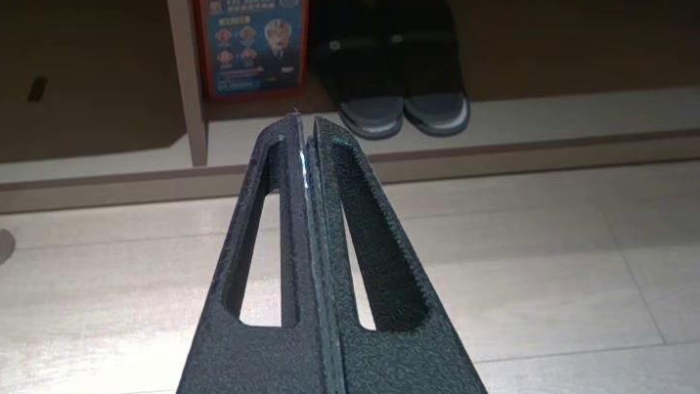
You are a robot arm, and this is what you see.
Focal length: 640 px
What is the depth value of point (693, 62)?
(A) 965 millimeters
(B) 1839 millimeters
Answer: A
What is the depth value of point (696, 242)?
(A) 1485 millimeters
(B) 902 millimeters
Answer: B
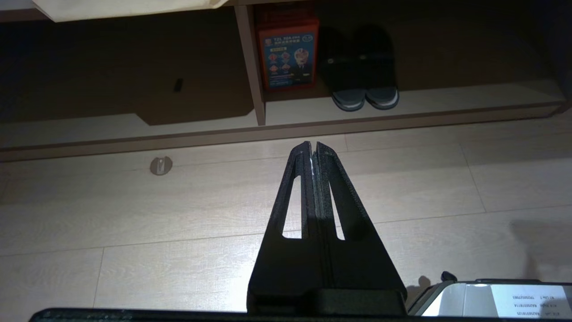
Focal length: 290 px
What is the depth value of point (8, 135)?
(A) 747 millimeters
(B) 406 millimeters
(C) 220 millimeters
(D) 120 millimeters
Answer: A
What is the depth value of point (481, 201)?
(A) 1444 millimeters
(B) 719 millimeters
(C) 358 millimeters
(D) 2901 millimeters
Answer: B
